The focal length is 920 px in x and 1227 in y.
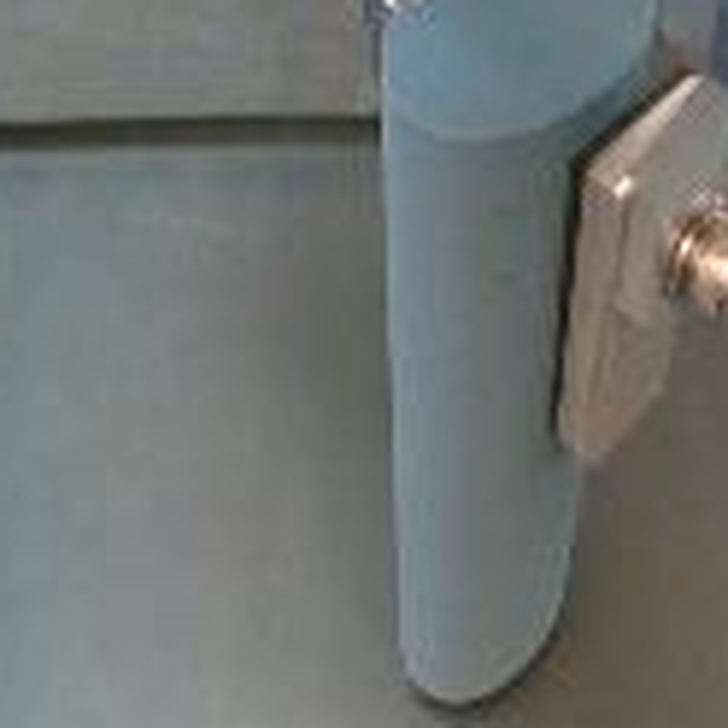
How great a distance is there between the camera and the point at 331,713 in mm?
184

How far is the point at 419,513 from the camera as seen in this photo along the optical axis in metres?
0.15

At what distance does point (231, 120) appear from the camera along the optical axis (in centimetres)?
29.2

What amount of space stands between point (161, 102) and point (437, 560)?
0.576 feet

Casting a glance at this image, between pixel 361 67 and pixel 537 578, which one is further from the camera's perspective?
pixel 361 67

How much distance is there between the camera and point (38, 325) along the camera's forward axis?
256 millimetres

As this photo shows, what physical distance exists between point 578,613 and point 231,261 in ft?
0.41

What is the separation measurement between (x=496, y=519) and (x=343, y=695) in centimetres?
5.8

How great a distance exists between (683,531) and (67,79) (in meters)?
0.21

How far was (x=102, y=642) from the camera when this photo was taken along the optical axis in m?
0.20

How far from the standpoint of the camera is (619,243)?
0.11 metres

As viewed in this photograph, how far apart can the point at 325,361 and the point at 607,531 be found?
0.08m

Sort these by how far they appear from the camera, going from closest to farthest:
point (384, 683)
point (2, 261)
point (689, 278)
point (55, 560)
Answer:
point (689, 278) < point (384, 683) < point (55, 560) < point (2, 261)

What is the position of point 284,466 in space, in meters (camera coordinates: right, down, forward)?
(-0.018, 0.019, 0.221)

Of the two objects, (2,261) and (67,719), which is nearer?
(67,719)

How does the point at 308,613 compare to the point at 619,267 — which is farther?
the point at 308,613

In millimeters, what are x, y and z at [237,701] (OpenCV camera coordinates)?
(-26, 52, 188)

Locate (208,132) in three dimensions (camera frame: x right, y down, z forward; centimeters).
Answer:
(-4.6, -5.2, 29.3)

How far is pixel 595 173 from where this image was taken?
11.0 centimetres

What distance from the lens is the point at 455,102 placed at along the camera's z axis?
11.2 cm

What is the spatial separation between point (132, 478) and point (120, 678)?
0.136 ft

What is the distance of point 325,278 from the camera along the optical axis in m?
0.26

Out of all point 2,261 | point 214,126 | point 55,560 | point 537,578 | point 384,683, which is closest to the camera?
point 537,578
